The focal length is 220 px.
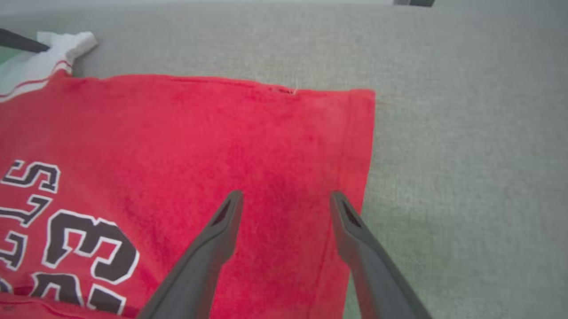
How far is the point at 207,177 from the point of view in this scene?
15.8 cm

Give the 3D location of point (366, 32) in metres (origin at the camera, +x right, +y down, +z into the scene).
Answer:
(0.081, -0.124, 0.210)

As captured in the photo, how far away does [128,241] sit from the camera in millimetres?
151

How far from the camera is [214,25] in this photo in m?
0.23

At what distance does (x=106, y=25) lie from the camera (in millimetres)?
248

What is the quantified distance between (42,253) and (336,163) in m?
0.23

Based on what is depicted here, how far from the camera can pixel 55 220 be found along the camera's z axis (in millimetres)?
162

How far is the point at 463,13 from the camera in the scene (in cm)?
21.6

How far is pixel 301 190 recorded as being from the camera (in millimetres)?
149

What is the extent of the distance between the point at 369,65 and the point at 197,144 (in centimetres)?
16.1

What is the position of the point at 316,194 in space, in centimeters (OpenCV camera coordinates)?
(2.2, 2.3, 14.7)

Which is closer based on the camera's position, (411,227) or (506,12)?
(411,227)

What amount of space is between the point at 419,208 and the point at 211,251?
0.456 feet

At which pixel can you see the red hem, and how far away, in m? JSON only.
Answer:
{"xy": [350, 146], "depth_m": 0.156}

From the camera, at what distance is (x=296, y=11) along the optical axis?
0.23 m

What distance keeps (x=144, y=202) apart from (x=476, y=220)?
229 millimetres

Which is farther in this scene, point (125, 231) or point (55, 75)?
point (55, 75)
